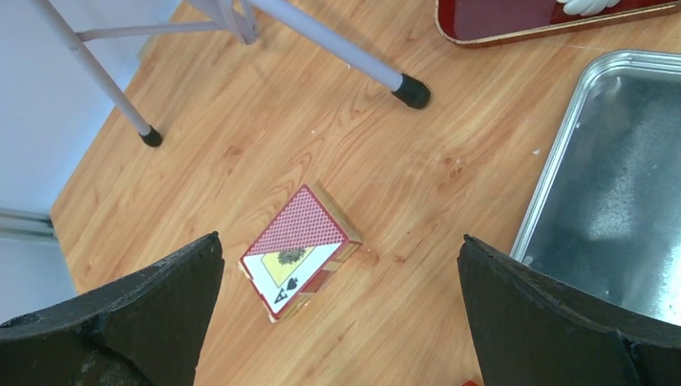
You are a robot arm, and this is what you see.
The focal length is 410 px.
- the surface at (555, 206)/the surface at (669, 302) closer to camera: The surface at (669, 302).
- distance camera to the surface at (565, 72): 26.3 cm.
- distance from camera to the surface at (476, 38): 29.6 cm.
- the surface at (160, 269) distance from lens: 10.5 cm.
